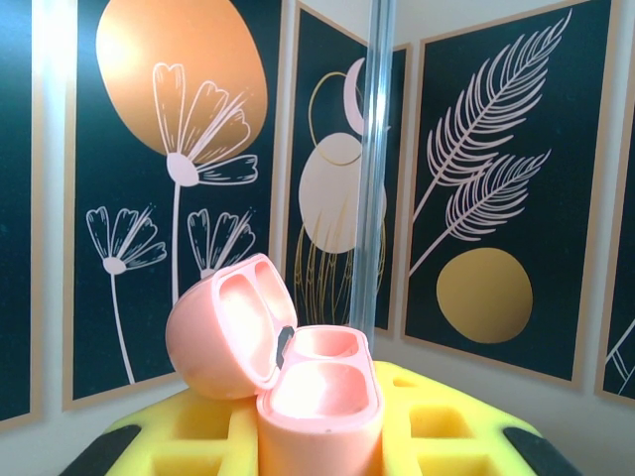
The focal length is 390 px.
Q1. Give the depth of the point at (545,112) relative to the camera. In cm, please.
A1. approximately 65.6 centimeters

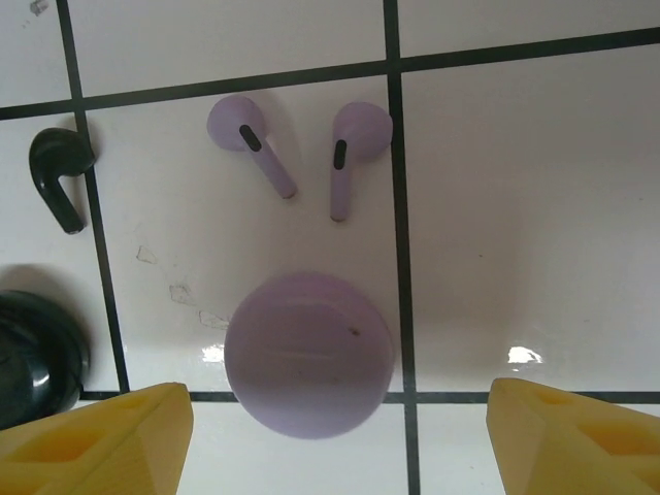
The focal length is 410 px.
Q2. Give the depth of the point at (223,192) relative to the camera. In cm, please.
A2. approximately 12.7 centimeters

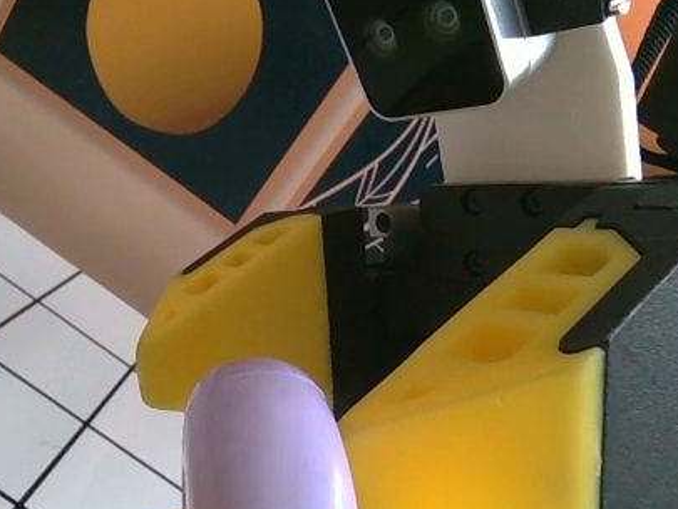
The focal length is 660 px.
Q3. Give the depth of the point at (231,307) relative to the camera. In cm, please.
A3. approximately 15.7 centimeters

